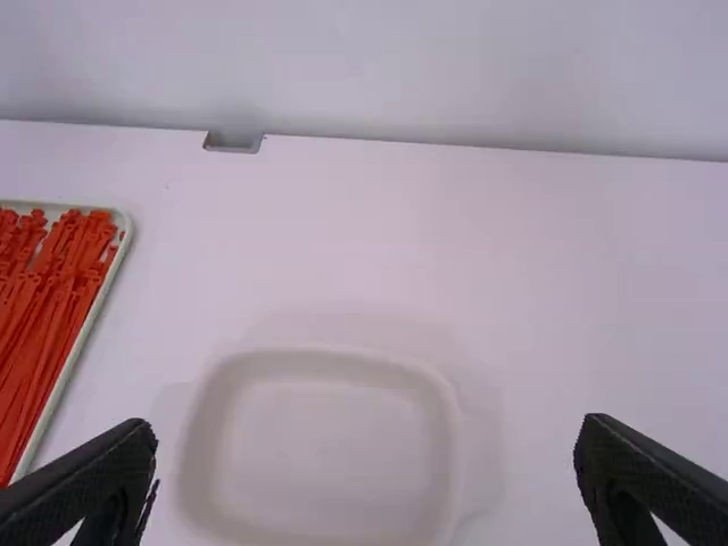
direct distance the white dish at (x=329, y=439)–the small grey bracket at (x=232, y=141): 0.360 m.
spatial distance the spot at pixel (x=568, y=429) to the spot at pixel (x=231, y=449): 0.253 m.
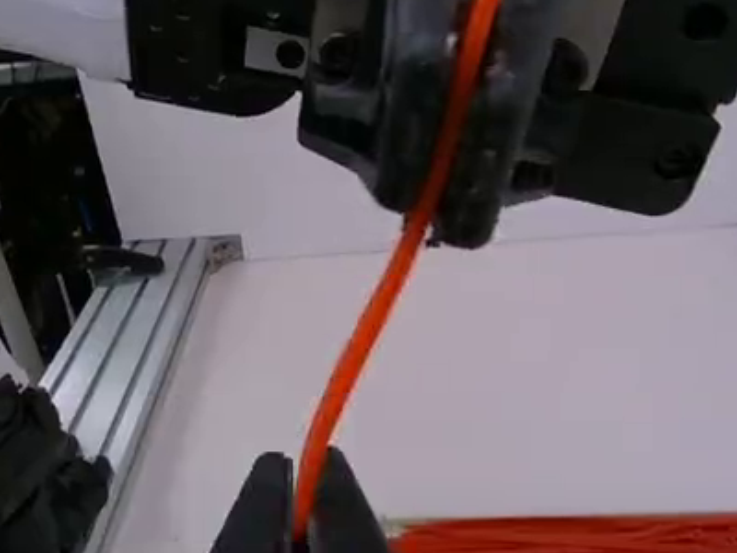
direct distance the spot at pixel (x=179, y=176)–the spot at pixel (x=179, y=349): 0.227 m.
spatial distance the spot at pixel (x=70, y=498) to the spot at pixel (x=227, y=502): 0.129 m.
